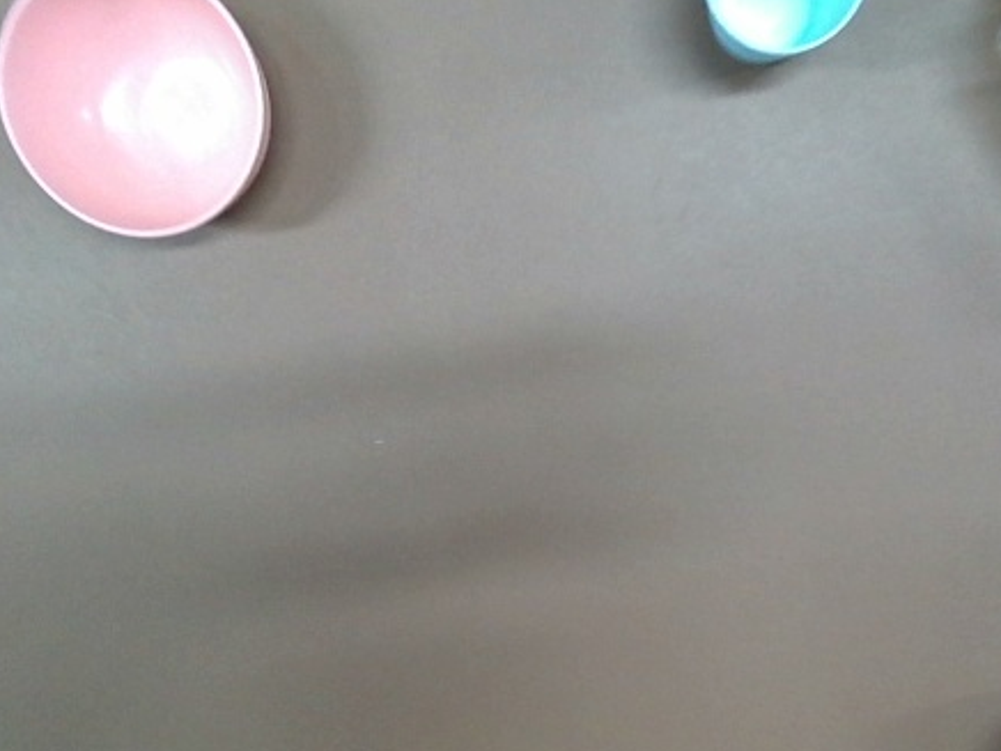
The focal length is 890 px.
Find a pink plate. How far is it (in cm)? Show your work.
Pixel: (129, 86)
Edge pixels: (33, 173), (227, 11)
Size in pixels = sqrt((227 - 33)^2 + (173 - 11)^2) = 253 px
Real size ≈ 13.7 cm
Distance from the camera = focal length * real size / size in pixels = 890 * 13.7 / 253 = 48.2 cm
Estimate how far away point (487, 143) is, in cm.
50.4
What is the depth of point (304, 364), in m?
0.538
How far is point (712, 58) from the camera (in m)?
0.491
